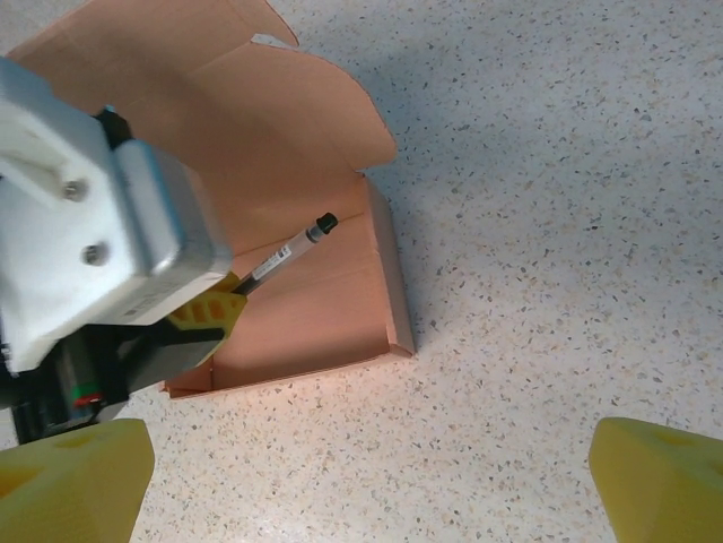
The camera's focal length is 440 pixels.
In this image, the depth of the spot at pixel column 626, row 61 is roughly 256 mm.
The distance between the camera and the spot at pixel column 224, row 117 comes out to 204 mm.
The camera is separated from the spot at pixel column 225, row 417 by 298 mm.
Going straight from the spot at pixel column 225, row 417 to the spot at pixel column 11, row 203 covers 207 mm.
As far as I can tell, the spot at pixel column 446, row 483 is 234 mm from the camera.
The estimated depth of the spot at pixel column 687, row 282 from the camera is 216 mm.
